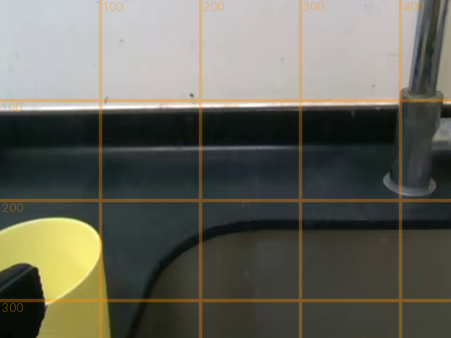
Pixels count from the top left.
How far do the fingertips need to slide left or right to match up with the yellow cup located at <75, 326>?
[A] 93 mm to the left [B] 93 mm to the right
A
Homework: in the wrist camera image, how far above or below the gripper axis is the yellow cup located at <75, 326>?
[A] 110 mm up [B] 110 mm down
B
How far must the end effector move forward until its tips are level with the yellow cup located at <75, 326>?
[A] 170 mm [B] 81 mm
B
